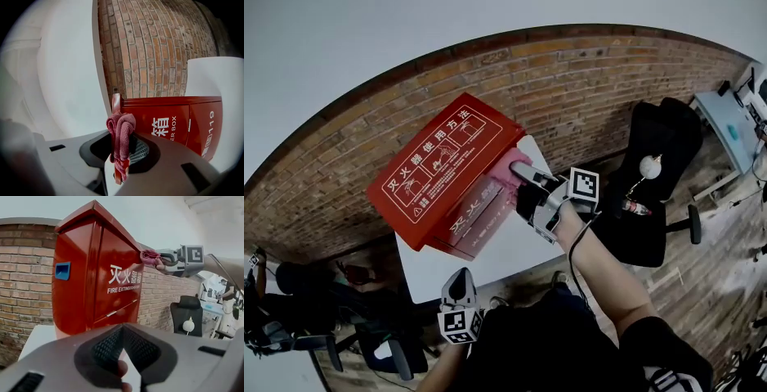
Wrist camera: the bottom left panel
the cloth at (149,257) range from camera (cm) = 28
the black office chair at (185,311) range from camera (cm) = 97
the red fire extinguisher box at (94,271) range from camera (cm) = 14
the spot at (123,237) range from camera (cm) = 18
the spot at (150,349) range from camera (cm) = 7
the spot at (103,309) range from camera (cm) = 18
